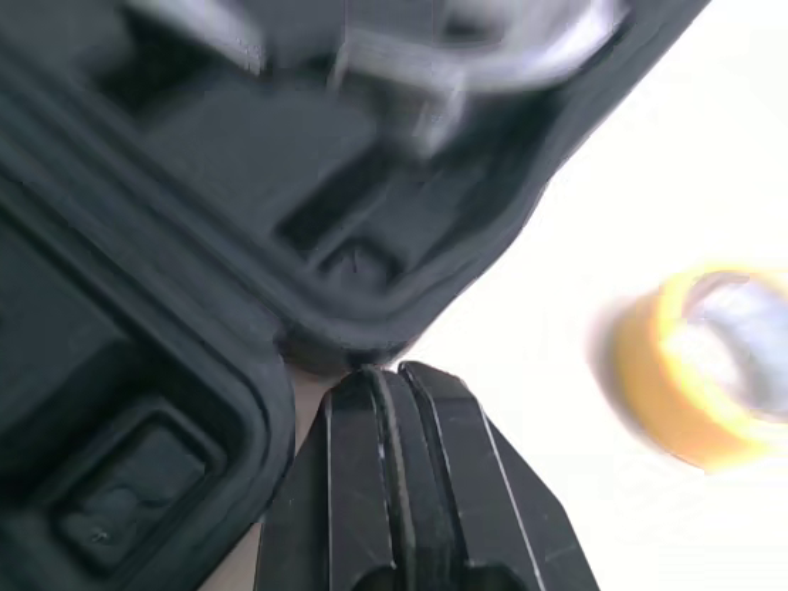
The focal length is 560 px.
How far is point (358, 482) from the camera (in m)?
0.064
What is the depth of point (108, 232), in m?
0.106
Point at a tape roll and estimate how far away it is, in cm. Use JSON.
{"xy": [704, 347], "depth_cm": 14.3}
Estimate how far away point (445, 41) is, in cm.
14.4
